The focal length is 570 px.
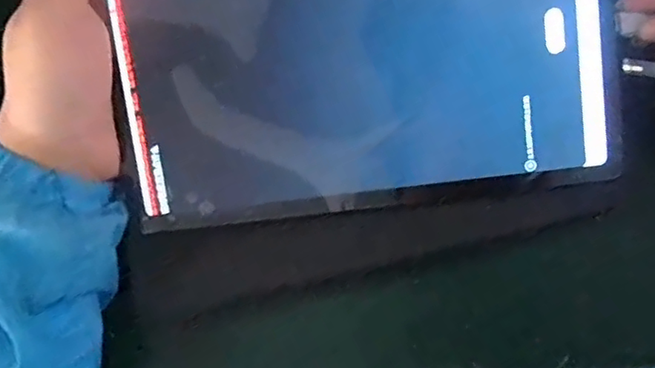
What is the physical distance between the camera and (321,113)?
0.914 ft

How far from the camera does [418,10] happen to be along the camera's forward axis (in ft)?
0.879

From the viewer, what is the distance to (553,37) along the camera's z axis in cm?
25.4

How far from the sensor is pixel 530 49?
10.17 inches

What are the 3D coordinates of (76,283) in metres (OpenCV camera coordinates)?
(-0.107, 0.042, 0.274)

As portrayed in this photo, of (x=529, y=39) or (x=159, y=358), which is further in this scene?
(x=159, y=358)

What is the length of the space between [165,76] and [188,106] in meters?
0.017

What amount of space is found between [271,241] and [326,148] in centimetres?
5.5

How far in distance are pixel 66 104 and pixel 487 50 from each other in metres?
0.192

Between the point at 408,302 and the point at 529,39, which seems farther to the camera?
the point at 408,302

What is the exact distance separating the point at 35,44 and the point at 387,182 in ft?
0.537

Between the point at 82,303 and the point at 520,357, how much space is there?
209 millimetres

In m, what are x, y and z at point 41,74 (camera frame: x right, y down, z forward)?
(-0.120, -0.047, 0.260)

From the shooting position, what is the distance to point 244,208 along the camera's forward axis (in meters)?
0.289

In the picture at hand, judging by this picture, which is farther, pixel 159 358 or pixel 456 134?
pixel 159 358

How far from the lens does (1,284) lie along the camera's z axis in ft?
0.840

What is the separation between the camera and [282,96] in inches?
10.85

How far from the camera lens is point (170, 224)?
0.960 feet

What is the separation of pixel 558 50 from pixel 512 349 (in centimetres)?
15.2

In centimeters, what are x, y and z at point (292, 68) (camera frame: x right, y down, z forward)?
(-1.6, -5.5, 27.4)

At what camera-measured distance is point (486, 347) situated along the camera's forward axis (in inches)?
11.38
